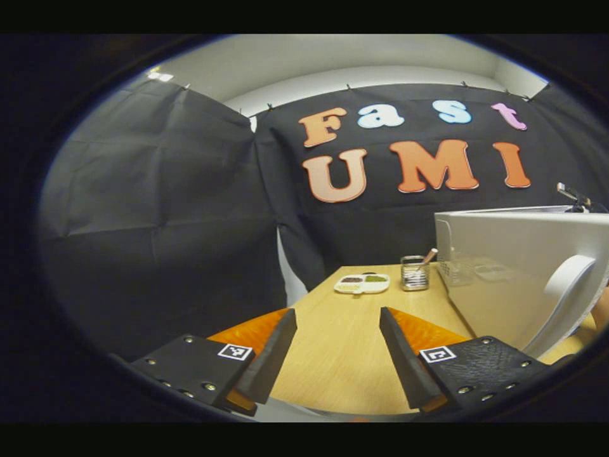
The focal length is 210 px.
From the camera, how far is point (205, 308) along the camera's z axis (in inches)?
28.59

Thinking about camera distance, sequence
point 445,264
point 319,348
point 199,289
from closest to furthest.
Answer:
point 319,348 < point 445,264 < point 199,289

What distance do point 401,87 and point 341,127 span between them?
1.670 feet

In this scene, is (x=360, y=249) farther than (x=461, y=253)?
Yes

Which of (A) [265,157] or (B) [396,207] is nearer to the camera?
(B) [396,207]

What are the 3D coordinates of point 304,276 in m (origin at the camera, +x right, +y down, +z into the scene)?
(-0.007, 0.322, 1.174)

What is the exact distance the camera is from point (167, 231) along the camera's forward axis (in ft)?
2.17

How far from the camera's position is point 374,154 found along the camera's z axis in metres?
0.91

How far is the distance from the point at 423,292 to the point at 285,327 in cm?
49.1

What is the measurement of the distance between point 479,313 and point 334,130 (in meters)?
1.16

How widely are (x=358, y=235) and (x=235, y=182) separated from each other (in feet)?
2.38

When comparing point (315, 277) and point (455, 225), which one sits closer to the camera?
point (455, 225)

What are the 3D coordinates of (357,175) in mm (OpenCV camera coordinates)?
(258, -303, 953)

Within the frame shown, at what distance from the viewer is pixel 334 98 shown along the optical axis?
1.04 meters

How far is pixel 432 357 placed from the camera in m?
0.06

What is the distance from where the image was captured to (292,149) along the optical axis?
115.4 cm

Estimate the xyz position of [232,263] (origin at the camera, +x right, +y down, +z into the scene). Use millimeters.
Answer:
(-344, 181, 904)

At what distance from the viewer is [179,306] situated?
0.63 meters

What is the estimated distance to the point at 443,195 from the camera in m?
0.76

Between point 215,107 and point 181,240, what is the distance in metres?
1.01

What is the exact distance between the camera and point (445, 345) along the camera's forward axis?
0.07 m

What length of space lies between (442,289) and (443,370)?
1.730 feet

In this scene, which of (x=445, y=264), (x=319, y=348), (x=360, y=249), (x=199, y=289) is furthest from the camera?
(x=360, y=249)
